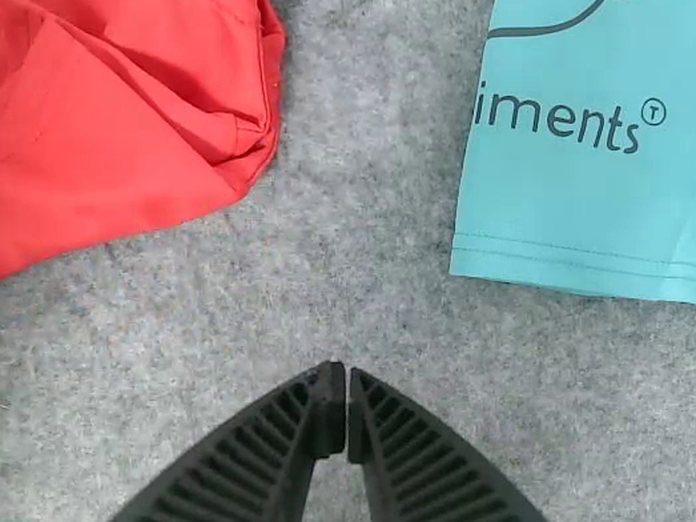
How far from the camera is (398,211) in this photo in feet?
0.875

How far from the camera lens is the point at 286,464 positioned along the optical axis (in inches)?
3.96

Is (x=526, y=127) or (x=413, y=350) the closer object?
(x=526, y=127)

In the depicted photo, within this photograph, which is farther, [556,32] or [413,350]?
[413,350]

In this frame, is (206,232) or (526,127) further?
(206,232)

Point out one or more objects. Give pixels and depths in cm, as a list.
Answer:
- teal shirt (626, 137): 24.1 cm

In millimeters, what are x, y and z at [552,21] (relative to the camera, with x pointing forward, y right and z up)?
(239, 82, 95)

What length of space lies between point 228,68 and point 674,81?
179mm

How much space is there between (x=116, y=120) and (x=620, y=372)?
0.241 metres

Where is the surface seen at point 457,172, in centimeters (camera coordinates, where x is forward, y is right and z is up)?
(26.5, 4.8, 3.9)

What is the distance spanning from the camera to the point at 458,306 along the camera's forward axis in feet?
0.879

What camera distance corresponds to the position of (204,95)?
0.802ft

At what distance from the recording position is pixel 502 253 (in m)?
0.243

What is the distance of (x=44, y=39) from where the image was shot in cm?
24.5

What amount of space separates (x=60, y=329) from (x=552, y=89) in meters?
0.234

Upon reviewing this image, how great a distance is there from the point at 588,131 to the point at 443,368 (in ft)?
0.389

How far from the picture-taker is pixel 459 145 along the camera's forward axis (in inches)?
10.41

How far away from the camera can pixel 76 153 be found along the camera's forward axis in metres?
0.251
